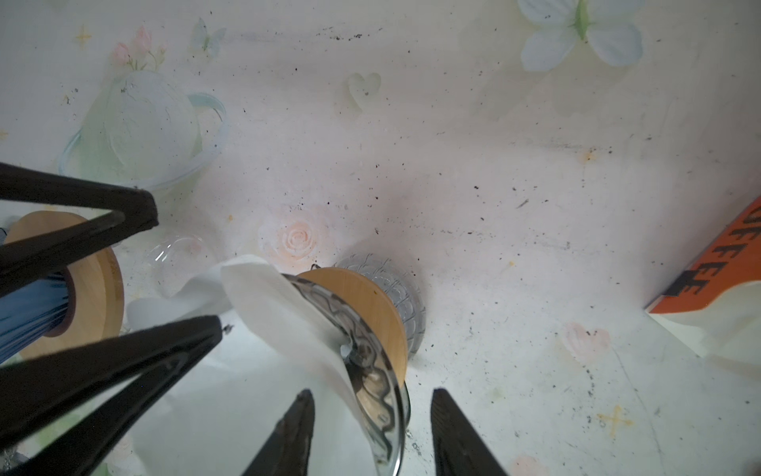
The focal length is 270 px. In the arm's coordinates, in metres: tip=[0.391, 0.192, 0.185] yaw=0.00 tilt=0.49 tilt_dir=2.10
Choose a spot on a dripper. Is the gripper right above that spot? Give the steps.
Dripper: at (373, 371)
Where the gripper would land: (376, 388)
Gap right in the image ≈ -0.002 m
Gap up in the image ≈ 0.006 m
Image right, in the arm's axes = (cos(yaw), sin(yaw)) = (cos(0.00), sin(0.00)) = (1.000, 0.000)
Image up, in the arm's axes = (-sin(yaw), cos(yaw)) = (0.000, 1.000)
Move = gap right * image right + gap up * image up = -0.002 * (1.000, 0.000) + 0.006 * (0.000, 1.000) = (-0.002, 0.006) m
Goal = tip + move = (0.391, 0.192) + (-0.002, 0.006) = (0.389, 0.198) m
Length of the move = sqrt((-0.002)^2 + 0.006^2) = 0.006 m
Lined up (within 0.02 m)? 0.006 < 0.02, so yes
